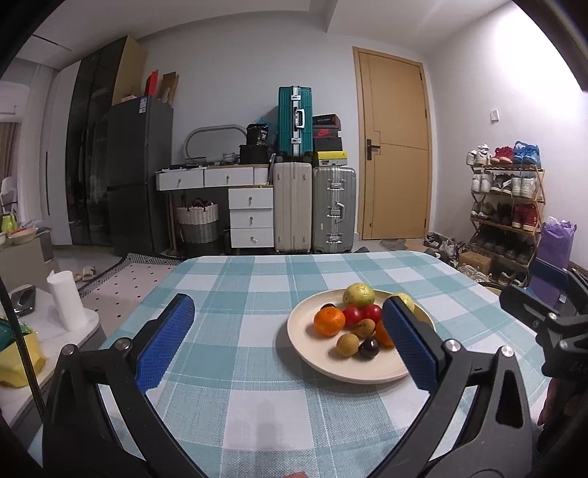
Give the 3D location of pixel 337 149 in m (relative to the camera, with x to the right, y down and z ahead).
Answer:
(0.485, -0.816, 2.118)

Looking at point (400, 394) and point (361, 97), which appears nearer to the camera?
point (400, 394)

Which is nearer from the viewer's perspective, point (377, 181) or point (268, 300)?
point (268, 300)

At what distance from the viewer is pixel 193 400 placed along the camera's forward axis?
0.168 metres

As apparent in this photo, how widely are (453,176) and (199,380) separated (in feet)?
10.474

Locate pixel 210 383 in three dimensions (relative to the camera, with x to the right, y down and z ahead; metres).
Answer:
(-0.086, 0.168, 0.197)

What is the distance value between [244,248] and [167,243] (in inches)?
36.26

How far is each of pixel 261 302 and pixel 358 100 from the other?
281.7 cm

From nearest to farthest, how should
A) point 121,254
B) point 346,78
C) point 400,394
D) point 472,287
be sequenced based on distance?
point 400,394, point 472,287, point 121,254, point 346,78

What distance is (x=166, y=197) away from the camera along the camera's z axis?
224.3cm

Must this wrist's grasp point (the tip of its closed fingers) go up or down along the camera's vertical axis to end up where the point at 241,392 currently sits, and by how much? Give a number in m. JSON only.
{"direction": "down", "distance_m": 0.134}

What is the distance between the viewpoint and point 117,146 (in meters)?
1.780

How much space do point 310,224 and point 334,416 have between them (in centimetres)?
205.8

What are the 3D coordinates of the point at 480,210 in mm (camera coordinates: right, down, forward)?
(1653, -179, 1413)

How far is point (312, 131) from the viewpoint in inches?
78.86

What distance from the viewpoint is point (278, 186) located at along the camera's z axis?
6.812 feet

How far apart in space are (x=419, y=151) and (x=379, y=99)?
0.891 meters

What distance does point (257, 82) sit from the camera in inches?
88.18

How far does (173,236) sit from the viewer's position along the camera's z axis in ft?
7.439

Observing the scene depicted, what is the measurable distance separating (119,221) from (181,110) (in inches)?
59.14

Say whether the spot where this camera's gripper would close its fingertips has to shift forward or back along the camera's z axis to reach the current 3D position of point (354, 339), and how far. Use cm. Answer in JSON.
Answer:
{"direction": "forward", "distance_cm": 10.5}

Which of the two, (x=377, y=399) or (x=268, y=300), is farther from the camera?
(x=268, y=300)

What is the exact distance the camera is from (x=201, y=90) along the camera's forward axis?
221.2 cm

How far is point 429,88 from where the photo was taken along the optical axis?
235.6 centimetres

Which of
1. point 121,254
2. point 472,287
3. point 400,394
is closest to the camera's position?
point 400,394

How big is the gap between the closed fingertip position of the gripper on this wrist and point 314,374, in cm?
15.8

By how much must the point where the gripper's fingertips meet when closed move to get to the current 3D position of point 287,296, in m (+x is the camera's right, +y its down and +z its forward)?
(-0.002, 0.086, 0.272)
